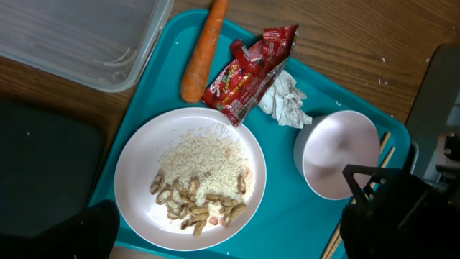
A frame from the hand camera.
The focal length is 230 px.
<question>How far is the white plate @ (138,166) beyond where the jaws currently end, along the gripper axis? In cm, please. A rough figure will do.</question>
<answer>16</answer>
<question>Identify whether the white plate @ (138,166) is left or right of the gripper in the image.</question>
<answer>left</answer>
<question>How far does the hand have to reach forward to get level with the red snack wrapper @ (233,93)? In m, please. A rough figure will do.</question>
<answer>0.20</answer>
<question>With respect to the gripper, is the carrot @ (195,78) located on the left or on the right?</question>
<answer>left</answer>
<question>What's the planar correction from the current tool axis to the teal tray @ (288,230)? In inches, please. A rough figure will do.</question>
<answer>4 to the right and 9 down</answer>
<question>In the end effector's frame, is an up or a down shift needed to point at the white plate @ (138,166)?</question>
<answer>down</answer>
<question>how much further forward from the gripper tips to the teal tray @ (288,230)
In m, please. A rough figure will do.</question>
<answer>0.18</answer>
